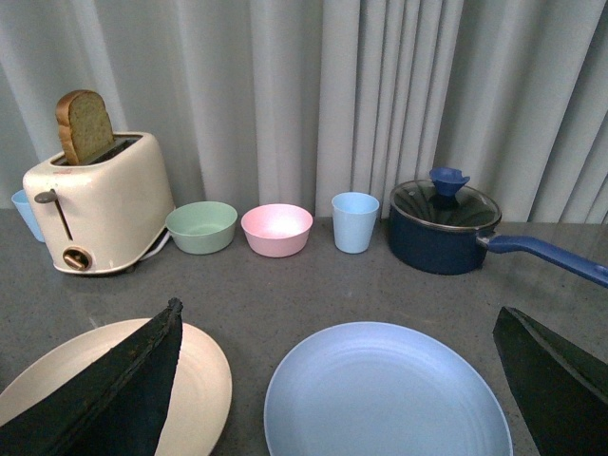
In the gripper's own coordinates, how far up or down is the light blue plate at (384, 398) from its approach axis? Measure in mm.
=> The up/down offset of the light blue plate at (384, 398) from the tool axis, in the gripper's own frame, is 272 mm down.
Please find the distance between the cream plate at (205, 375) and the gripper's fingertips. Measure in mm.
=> From the fingertips, the distance to the cream plate at (205, 375) comes to 338 mm.
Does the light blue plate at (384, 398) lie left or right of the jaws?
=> The light blue plate at (384, 398) is positioned to the gripper's right.
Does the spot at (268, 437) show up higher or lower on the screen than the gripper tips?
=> In the photo, the spot at (268, 437) appears lower than the gripper tips.
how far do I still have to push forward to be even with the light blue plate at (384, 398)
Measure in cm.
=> Along the gripper's pointing direction, the light blue plate at (384, 398) lies ahead of the fingertips by 17.4 cm.
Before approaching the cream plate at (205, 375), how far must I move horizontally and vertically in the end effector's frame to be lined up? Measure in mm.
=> Aligning the claw with the cream plate at (205, 375) in the gripper's frame takes 111 mm left and 256 mm down.
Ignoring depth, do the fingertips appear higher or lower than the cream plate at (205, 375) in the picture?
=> In the picture, the fingertips appear higher than the cream plate at (205, 375).
